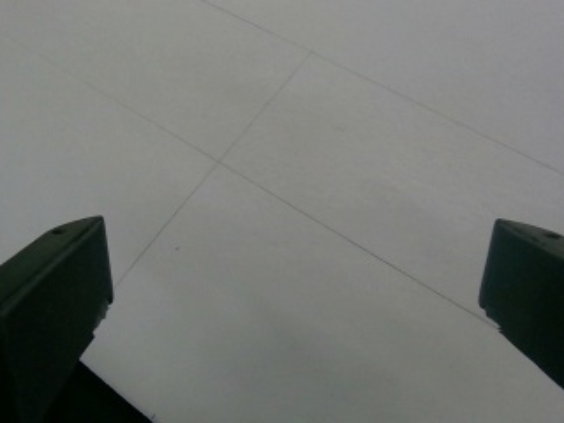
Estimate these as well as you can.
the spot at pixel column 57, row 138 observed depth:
19.6 cm
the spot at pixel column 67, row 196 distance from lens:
18.2 cm
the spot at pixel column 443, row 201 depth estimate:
19.1 cm
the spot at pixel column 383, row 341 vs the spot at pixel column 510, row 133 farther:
the spot at pixel column 510, row 133
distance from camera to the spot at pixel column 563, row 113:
21.9 cm
